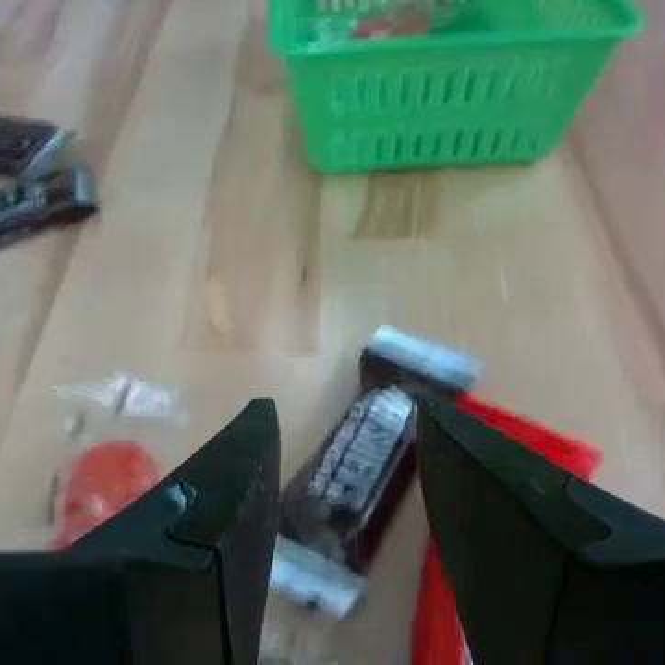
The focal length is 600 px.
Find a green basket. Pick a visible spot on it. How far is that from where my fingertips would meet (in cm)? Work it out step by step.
Where the fingertips would meet: at (362, 430), depth ≈ 10.9 cm
Green basket: at (462, 95), depth ≈ 19.5 cm
Forward = object depth - fingertip depth = 19.5 - 10.9 = 8.6 cm
Right of the fingertips ≈ 4.1 cm
Down from the fingertips ≈ -9.4 cm
Total distance = √(forward² + right² + down²) = √(8.6² + 4.1² + (-9.4)²) = 13.4 cm
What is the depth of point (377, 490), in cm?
14.2
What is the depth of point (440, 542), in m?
0.094
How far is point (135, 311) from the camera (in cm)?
19.2
